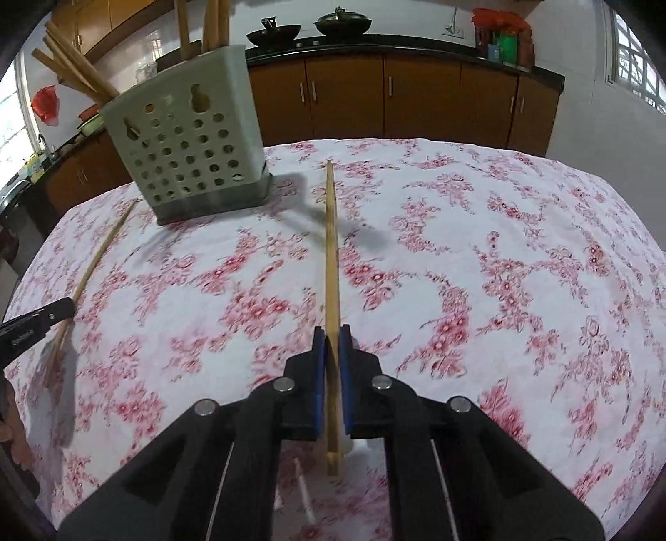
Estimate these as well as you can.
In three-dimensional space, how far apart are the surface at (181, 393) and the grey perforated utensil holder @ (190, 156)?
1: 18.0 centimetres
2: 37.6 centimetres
1
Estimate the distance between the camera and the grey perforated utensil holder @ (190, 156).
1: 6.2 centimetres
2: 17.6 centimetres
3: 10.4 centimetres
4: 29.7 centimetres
2
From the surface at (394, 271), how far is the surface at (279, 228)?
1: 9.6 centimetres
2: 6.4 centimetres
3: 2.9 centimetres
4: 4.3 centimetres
1
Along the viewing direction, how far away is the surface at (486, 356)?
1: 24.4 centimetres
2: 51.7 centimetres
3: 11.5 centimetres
3
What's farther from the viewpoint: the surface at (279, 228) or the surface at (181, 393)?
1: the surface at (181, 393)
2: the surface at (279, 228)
2
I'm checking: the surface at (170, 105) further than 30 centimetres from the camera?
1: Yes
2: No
2
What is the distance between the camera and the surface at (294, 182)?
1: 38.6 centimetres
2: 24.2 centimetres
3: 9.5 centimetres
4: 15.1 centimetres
2
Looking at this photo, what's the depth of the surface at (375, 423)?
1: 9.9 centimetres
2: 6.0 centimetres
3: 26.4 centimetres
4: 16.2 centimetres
2
